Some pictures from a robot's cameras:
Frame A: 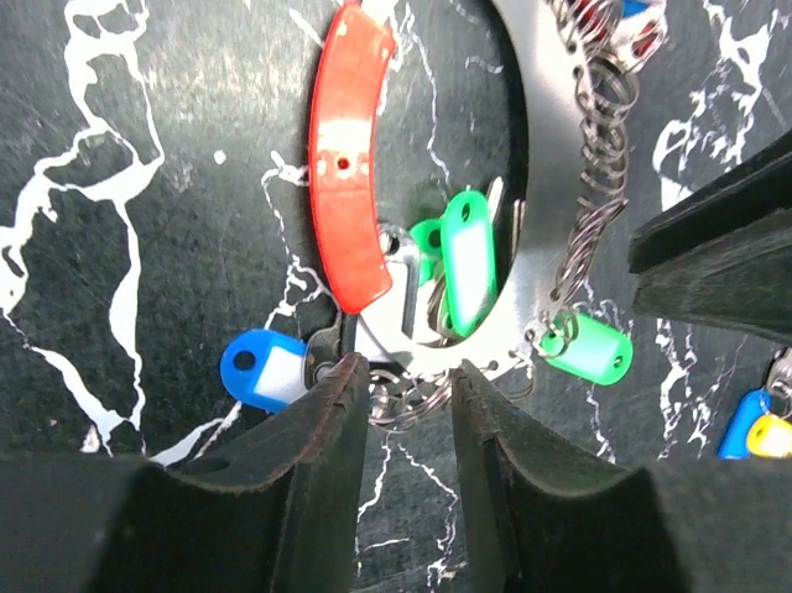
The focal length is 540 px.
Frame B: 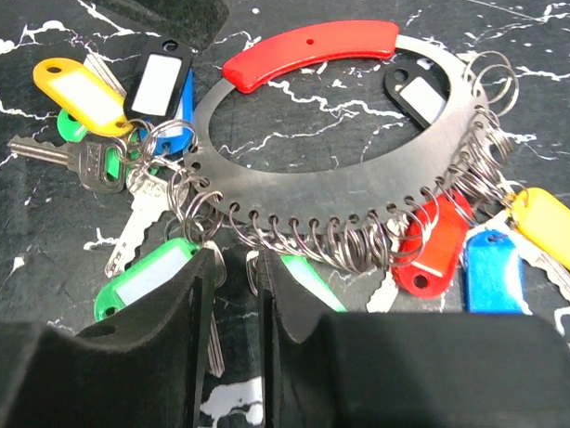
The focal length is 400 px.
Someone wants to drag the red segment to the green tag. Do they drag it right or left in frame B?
left
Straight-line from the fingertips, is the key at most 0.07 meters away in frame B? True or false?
true
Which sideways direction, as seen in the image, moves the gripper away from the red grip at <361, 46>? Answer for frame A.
right
